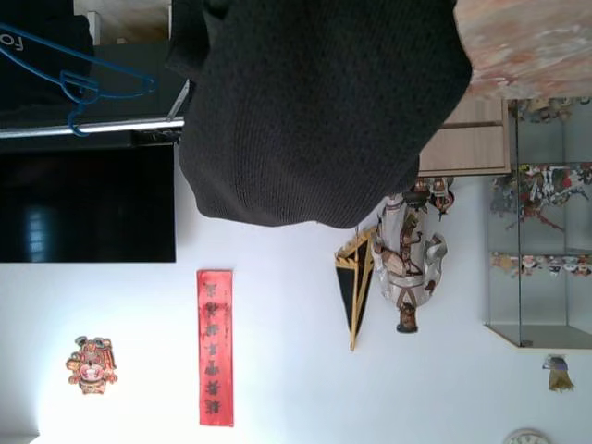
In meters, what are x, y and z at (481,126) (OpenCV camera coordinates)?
(0.617, -0.344, 1.220)

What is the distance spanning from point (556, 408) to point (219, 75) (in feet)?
7.050

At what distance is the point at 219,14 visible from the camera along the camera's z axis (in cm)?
9.4

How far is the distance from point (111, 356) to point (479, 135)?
1.940m

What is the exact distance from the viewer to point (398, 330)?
167.3cm

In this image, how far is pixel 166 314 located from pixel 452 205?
1.469 metres

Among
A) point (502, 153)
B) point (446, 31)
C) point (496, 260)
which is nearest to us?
point (446, 31)

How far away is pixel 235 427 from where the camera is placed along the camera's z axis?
5.951ft

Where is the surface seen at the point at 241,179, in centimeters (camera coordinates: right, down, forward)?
(-1.5, -1.4, 10.1)

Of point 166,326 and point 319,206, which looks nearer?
point 319,206

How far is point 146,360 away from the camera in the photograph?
6.084 ft

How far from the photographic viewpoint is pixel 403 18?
75mm

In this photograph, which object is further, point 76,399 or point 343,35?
point 76,399

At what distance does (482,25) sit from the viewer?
514mm

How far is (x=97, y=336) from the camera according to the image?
6.188 feet

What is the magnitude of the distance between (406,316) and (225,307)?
0.851 meters

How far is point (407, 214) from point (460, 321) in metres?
0.573

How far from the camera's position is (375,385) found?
5.711 feet

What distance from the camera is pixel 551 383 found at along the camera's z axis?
1.653 metres

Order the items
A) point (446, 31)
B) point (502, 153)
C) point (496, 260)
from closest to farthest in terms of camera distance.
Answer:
point (446, 31) → point (502, 153) → point (496, 260)

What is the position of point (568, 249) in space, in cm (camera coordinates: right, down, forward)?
(116.1, 8.2, 156.2)

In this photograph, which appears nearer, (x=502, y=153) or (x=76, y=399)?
(x=502, y=153)

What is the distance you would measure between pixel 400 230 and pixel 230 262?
2.662ft
